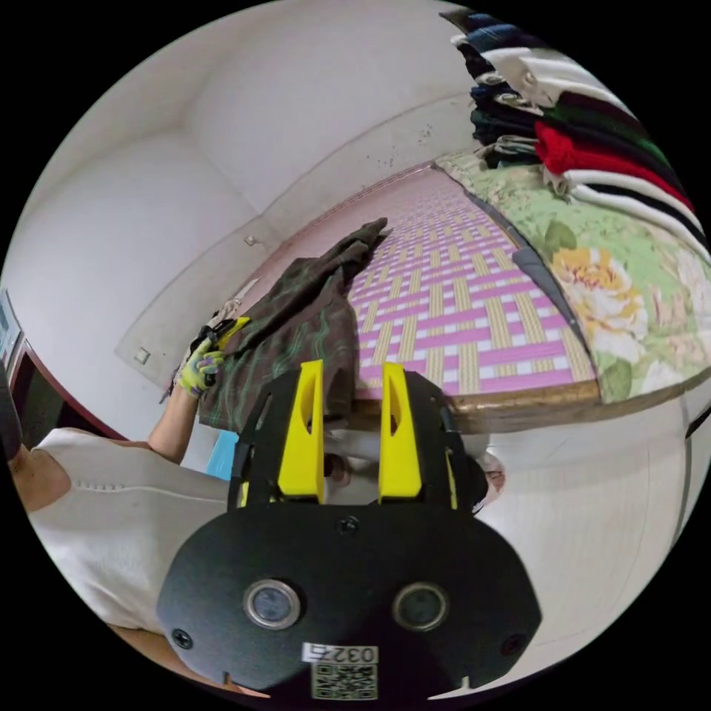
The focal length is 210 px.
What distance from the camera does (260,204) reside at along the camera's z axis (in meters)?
1.72

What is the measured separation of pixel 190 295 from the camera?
1.34 m

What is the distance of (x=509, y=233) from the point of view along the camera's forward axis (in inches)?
7.88

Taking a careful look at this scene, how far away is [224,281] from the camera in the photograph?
1.59 m

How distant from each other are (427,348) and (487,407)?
77 mm

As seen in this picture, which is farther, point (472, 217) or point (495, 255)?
point (472, 217)

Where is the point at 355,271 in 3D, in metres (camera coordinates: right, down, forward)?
(0.001, -0.178, 0.378)

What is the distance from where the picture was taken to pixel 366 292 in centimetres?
31.1

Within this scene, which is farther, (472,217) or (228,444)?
(228,444)

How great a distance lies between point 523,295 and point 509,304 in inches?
0.78

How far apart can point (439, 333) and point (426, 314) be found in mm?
35

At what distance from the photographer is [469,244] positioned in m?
0.25

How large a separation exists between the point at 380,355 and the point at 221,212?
2.35 metres

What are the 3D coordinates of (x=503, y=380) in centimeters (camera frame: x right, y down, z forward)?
(10.5, 1.1, 12.6)

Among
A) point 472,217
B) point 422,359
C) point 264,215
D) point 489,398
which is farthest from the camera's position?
point 264,215

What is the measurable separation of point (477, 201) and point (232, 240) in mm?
2122

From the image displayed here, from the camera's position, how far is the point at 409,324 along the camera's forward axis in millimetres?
216

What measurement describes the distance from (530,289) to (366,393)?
189mm

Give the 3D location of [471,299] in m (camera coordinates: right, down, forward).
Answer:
(0.118, -0.065, 0.185)

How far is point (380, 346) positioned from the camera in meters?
0.22

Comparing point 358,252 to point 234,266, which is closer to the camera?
point 358,252

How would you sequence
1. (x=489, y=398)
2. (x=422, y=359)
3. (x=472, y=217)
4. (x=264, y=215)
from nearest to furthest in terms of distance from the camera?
(x=489, y=398) → (x=422, y=359) → (x=472, y=217) → (x=264, y=215)

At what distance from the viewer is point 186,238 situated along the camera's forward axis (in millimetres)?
1244
